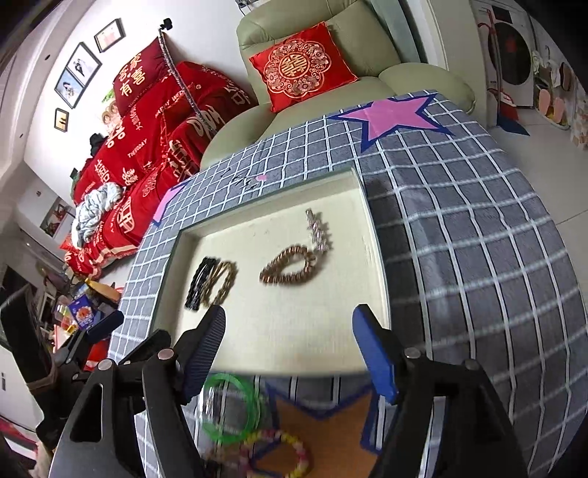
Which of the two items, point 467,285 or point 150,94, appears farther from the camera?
point 150,94

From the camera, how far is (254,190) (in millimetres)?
362

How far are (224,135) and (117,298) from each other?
0.813m

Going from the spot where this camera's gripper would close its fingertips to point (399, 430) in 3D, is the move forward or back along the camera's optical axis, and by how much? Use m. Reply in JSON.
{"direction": "back", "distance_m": 0.088}

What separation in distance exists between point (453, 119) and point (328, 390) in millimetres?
420

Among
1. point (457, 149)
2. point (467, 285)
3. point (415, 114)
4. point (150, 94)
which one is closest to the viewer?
point (467, 285)

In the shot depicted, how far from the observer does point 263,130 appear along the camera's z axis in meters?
0.789

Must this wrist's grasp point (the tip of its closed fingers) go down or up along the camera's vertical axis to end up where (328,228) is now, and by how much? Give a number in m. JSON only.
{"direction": "up", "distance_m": 0.061}

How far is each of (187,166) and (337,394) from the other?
1056mm

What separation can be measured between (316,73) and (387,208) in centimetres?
83.6

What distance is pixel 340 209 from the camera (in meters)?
0.257

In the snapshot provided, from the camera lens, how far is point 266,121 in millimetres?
825

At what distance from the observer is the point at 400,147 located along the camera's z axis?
0.268 meters

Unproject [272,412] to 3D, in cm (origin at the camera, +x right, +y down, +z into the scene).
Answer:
(-1.4, 14.8, 17.0)

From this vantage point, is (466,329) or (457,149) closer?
(466,329)

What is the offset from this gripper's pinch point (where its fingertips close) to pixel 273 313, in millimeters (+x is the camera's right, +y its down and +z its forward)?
(-16, 27, 95)

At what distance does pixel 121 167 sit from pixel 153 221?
1.657 metres

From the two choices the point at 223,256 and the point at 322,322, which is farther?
the point at 223,256

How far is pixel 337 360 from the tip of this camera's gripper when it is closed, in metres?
0.082

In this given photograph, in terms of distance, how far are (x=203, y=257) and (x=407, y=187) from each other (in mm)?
297

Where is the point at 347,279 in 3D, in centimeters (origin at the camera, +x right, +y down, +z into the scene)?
(5.6, 2.7, 20.9)

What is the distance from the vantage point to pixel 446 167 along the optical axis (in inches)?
8.59

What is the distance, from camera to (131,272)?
44.8 cm

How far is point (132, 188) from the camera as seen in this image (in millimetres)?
1502

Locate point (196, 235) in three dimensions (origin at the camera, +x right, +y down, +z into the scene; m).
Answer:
(-0.152, -0.026, 0.355)

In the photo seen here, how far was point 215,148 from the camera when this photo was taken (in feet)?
2.464

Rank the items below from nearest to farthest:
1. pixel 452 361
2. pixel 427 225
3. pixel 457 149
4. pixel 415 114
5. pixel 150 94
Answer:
pixel 452 361
pixel 427 225
pixel 457 149
pixel 415 114
pixel 150 94
